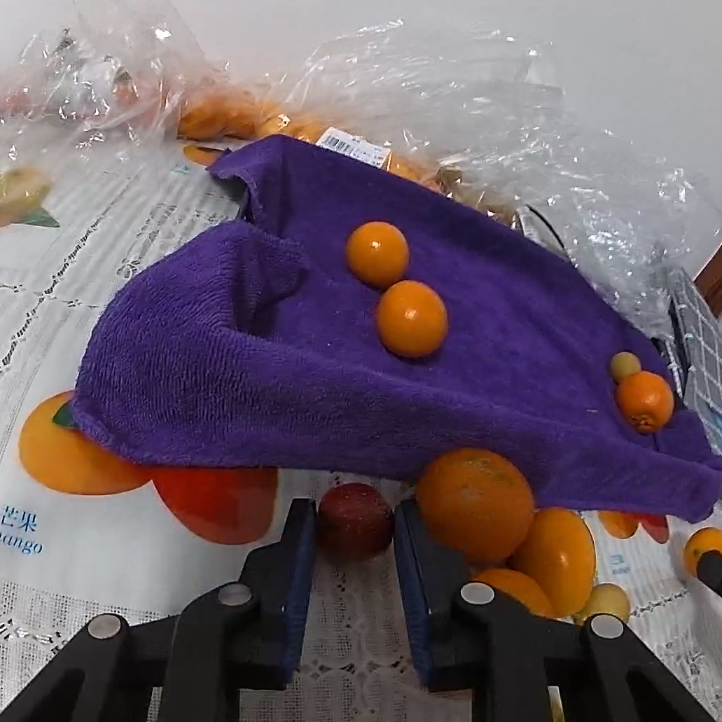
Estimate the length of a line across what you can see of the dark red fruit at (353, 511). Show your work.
Real size ≈ 2.3 cm
Edge pixels: (352, 482), (356, 561)
Size in pixels = √((356 − 352)² + (561 − 482)²) = 79 px
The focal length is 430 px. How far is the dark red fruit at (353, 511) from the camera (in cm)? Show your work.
Depth = focal length × real size ÷ size in pixels = 430 × 2.3 ÷ 79 = 12.5 cm
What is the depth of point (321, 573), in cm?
12.2
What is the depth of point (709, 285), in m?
0.537
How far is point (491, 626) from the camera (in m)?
0.067
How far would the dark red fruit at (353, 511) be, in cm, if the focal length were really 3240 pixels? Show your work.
Depth = focal length × real size ÷ size in pixels = 3240 × 2.3 ÷ 79 = 94.3 cm
